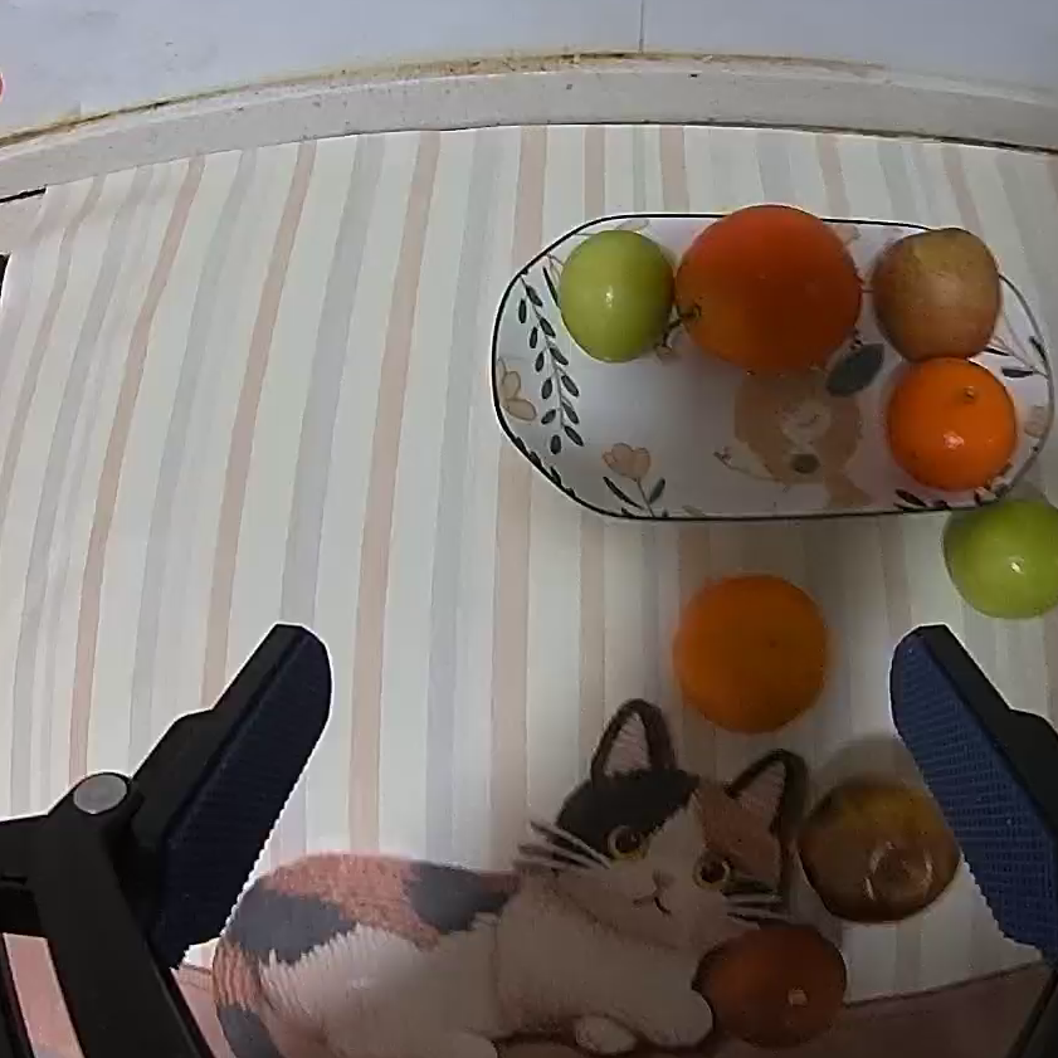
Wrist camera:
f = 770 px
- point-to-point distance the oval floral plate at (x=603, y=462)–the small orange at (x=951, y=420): 15 cm.
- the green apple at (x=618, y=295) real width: 5 cm.
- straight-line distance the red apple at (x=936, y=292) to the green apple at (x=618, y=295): 14 cm.
